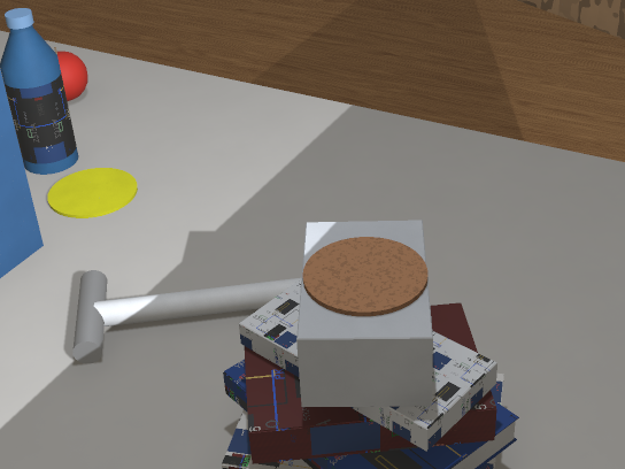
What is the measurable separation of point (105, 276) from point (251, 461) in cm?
31.1

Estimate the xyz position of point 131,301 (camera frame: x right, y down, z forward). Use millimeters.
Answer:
(-172, 64, 960)

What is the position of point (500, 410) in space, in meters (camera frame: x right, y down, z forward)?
(0.143, 0.134, 0.772)

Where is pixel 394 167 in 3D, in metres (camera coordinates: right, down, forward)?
(0.097, -0.079, 1.187)

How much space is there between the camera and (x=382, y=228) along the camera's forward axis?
2.536 feet

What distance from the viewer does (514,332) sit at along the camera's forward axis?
0.934 m

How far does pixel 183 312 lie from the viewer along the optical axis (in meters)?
0.962

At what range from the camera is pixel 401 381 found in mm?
689

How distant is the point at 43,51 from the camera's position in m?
1.147

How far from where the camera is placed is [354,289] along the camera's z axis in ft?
2.315

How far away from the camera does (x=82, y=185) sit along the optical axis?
1.181 metres

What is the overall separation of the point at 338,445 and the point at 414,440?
6.3 cm

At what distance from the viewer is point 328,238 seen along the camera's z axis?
765 millimetres

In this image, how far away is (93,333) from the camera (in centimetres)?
92.4
